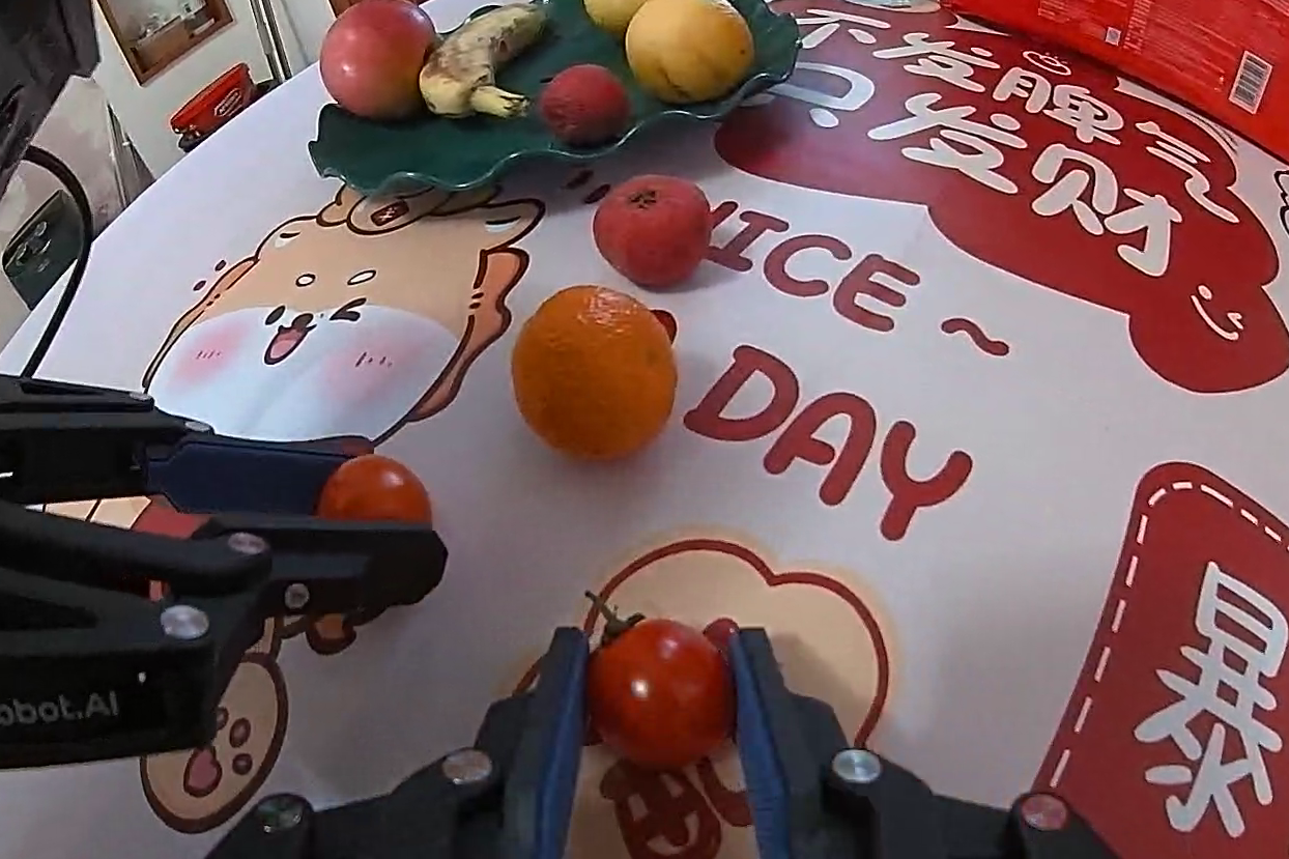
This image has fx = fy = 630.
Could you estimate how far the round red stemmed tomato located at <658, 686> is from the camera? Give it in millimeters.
About 102 millimeters from the camera.
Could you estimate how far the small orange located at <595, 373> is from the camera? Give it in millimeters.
About 133 millimeters from the camera.
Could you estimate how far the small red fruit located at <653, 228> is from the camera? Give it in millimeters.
About 167 millimeters from the camera.
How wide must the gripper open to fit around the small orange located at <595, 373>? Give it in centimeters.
Around 3.7 centimeters across.
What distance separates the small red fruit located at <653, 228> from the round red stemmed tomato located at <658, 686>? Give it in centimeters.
12.3 centimeters
